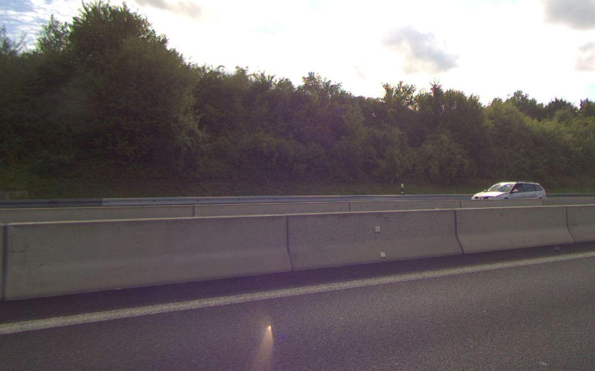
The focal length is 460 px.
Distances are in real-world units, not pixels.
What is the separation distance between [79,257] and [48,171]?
21.1 meters

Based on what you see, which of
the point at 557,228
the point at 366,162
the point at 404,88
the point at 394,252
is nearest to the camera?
the point at 394,252

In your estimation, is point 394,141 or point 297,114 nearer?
point 297,114

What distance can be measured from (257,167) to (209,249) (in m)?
23.1

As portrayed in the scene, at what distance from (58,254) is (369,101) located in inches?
1376

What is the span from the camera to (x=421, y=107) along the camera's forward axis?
39928mm

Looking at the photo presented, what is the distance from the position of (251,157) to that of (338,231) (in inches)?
878

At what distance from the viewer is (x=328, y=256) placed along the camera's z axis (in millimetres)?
7217

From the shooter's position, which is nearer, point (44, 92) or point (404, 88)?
point (44, 92)

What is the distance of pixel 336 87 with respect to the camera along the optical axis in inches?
1499

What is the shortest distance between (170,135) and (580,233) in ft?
66.6

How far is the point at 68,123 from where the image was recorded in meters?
26.0

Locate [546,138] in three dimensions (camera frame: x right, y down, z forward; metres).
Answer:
(25.08, -4.56, 45.61)

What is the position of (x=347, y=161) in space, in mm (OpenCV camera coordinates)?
(3586, -1660, 33069)

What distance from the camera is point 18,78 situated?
76.2ft

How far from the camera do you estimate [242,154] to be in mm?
29053

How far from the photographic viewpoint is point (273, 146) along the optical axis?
98.1ft

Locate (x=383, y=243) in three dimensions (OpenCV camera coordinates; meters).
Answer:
(1.46, 0.93, 7.81)

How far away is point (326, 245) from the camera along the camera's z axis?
7.33 metres

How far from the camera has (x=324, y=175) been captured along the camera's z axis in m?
31.6

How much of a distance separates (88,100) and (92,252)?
69.8 feet

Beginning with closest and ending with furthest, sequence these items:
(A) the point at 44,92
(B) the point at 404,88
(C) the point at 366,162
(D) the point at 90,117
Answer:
(D) the point at 90,117 < (A) the point at 44,92 < (C) the point at 366,162 < (B) the point at 404,88

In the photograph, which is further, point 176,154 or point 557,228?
point 176,154
